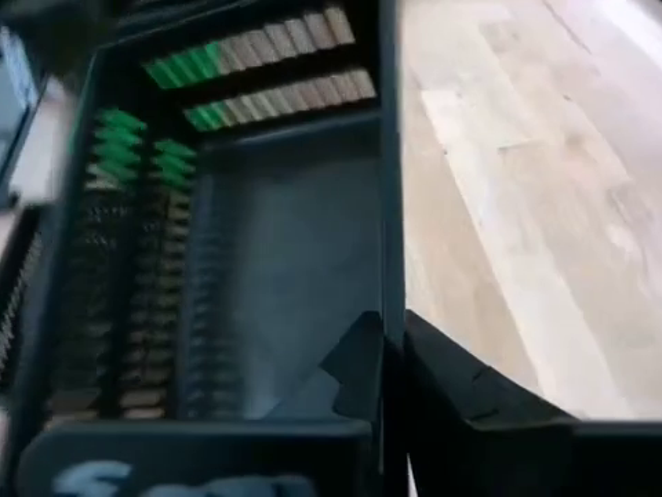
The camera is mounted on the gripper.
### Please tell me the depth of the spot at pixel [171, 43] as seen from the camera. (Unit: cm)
around 17.5 centimeters

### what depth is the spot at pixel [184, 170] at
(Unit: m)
around 0.202 meters

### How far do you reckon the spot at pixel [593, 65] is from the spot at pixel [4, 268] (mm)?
around 540 millimeters

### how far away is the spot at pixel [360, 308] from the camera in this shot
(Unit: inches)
around 6.3 inches

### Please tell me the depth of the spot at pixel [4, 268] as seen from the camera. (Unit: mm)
around 312 millimeters

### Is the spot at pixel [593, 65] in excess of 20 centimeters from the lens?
yes

